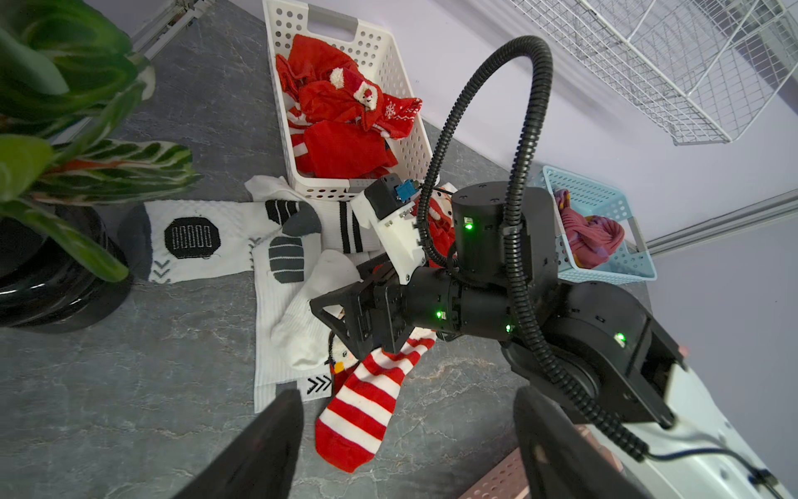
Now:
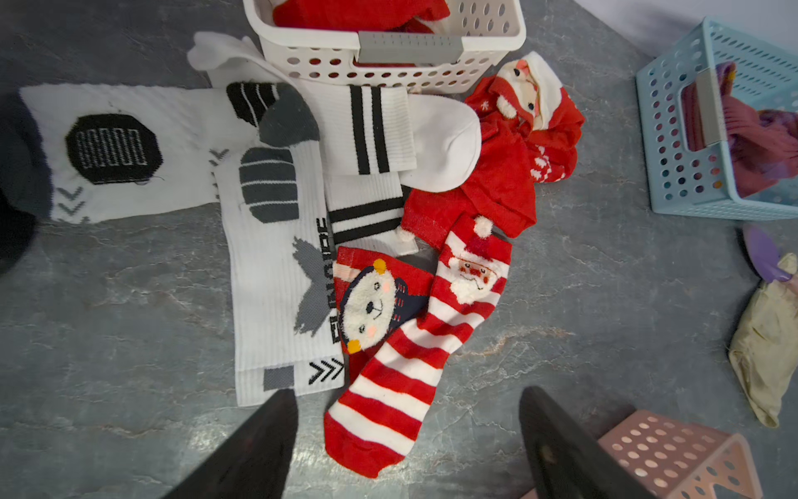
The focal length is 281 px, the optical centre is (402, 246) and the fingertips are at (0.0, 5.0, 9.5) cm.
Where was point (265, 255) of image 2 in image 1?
[281, 305]
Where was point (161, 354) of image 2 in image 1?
[203, 375]
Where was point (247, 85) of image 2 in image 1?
[279, 202]
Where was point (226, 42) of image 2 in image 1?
[276, 182]
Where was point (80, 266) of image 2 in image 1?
[156, 312]
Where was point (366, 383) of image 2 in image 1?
[347, 391]
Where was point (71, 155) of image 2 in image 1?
[166, 241]
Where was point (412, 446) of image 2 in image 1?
[379, 447]
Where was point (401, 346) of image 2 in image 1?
[371, 367]
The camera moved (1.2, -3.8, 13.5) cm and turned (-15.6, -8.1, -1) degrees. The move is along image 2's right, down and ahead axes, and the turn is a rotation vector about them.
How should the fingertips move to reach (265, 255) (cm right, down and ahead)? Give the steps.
In image 1: (281, 305)
Lens distortion: small
With the camera's turn undone = (281, 305) rotated by (15.6, 8.1, 1) degrees = (327, 225)
Shift in x = 327 - 265 = 62 px
Pixels from centre = 327 - 402 = -75 px
Depth = (focal length · move right - pixels from centre · move ahead) / shift = (281 · 1.2 - (-75) · 13.5) / 62 = (337.2 - (-1012.5)) / 62 = 1349.7 / 62 = 21.8 cm
Right of the camera = (x - centre x) · depth / focal length = (265 - 402) · 21.8 / 281 = -10.6 cm
Down from the camera = (y - centre y) · depth / focal length = (255 - 246) · 21.8 / 281 = 0.7 cm
From the fingertips = (right, down, depth) - fingertips = (-10.6, 0.7, 21.8) - (0.0, 5.0, 9.5) = (-10.6, -4.3, 12.3) cm
Would the fingertips close on that exact spot? no
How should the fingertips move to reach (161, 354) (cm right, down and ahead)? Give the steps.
In image 1: (203, 375)
Lens distortion: small
With the camera's turn undone = (203, 375) rotated by (15.6, 8.1, 1) degrees = (268, 282)
Shift in x = 268 - 161 = 107 px
Pixels from centre = 268 - 402 = -134 px
Depth = (focal length · move right - pixels from centre · move ahead) / shift = (281 · 1.2 - (-134) · 13.5) / 107 = (337.2 - (-1809)) / 107 = 2146.2 / 107 = 20.1 cm
Right of the camera ≈ -17.3 cm
Down from the camera ≈ 7.3 cm
From the fingertips = (right, down, depth) - fingertips = (-17.3, 7.3, 20.1) - (0.0, 5.0, 9.5) = (-17.3, 2.3, 10.6) cm
Would the fingertips close on that exact spot? no
